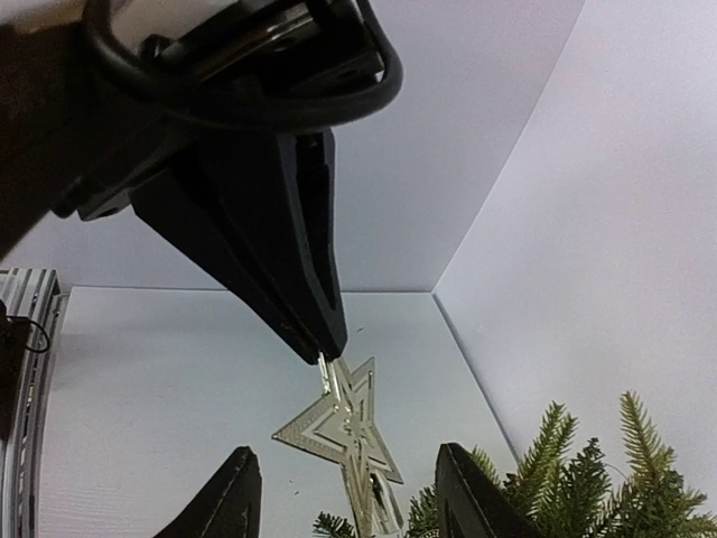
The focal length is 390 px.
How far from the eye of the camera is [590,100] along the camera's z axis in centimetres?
46.1

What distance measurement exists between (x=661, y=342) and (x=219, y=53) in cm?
53.6

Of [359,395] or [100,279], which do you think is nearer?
[359,395]

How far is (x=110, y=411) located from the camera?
0.423 metres

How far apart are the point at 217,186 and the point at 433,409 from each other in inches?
23.25

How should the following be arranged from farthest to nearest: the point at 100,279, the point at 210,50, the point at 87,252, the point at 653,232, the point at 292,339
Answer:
the point at 100,279, the point at 87,252, the point at 653,232, the point at 292,339, the point at 210,50

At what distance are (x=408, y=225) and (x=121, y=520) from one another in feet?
2.050

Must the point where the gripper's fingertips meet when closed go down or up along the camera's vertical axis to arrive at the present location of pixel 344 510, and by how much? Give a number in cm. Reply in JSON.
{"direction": "down", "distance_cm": 25.9}

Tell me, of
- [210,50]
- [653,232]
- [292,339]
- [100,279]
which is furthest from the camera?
[100,279]

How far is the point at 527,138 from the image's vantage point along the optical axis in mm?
584

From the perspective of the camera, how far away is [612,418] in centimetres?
42.6

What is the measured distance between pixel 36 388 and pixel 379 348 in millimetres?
557

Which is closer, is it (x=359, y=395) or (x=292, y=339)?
(x=292, y=339)

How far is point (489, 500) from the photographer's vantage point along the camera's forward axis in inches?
2.54

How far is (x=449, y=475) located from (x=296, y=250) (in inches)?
2.72

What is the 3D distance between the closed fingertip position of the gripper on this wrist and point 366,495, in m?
0.033

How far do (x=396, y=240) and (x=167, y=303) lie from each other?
41.3 cm

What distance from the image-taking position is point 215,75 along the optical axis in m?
0.083

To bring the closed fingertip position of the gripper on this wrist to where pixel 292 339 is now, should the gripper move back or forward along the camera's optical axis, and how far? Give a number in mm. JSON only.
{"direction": "forward", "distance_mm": 23}

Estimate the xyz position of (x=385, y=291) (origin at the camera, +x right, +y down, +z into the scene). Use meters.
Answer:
(0.072, 0.045, 0.783)

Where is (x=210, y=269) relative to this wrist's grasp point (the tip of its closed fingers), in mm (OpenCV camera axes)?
(-39, -52, 10)

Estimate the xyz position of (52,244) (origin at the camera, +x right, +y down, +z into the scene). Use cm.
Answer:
(-46.7, -3.9, 47.8)

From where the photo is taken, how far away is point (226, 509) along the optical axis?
0.068 m

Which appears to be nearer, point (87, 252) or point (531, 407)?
point (87, 252)

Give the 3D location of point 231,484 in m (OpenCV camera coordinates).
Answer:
(-0.026, 0.047, 0.073)

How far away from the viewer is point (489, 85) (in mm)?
509

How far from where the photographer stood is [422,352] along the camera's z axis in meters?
0.689
